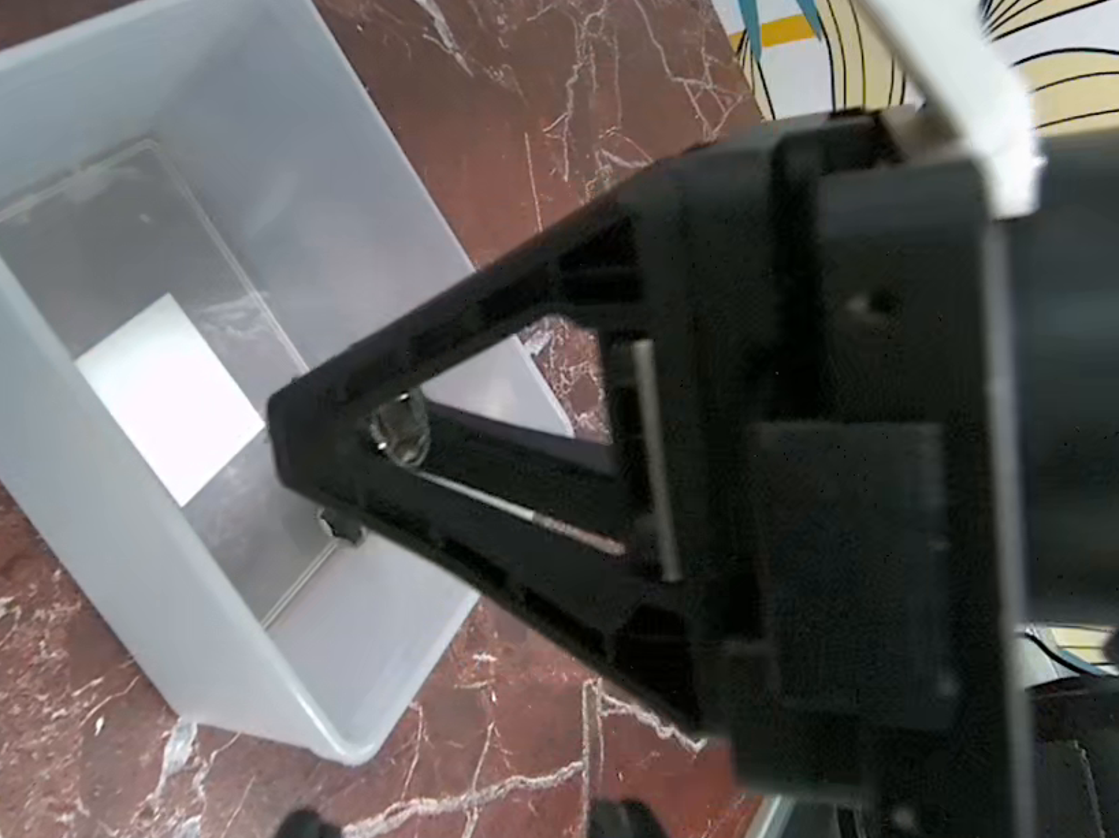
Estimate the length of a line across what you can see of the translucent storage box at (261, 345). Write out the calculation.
Actual size: about 12.0 cm
Edges: (14, 497), (449, 231)
Size in pixels = sqrt((449 - 14)^2 + (497 - 231)^2) = 510 px
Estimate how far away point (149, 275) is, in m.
0.258
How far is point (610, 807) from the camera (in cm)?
9.1
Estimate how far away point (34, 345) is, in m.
0.163
